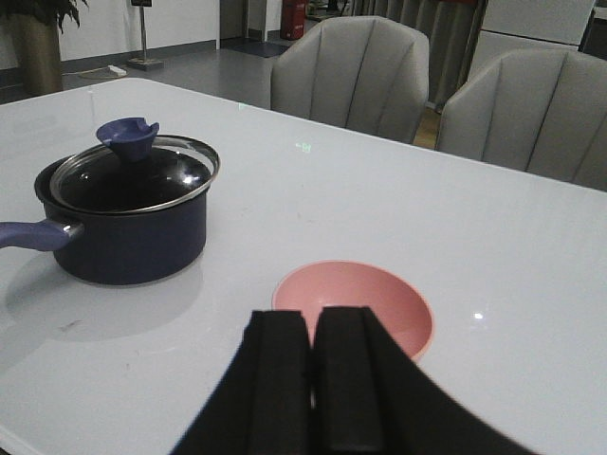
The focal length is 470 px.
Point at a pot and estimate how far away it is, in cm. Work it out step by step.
Pixel: (131, 199)
Opposite edges: (84, 279), (145, 124)
Apparent size = √((145 − 84)² + (279 − 124)²) = 167 px
Physical size ≈ 16.7 cm
Distance from the camera = focal length × physical size ÷ apparent size = 470 × 16.7 ÷ 167 = 47.0 cm
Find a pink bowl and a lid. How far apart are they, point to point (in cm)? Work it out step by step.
Pink bowl: pixel (325, 283), depth ≈ 44.5 cm
Lid: pixel (142, 171), depth ≈ 48.1 cm
Gap in the image plane ≈ 21.7 cm
Depth gap = 48.1 − 44.5 = 3.6 cm
Distance = √(gap in the image plane² + depth gap²) = √(21.7² + 3.6²) = 22.0 cm
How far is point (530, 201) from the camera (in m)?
0.749
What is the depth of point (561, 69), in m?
1.201
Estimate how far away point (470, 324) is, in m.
0.475
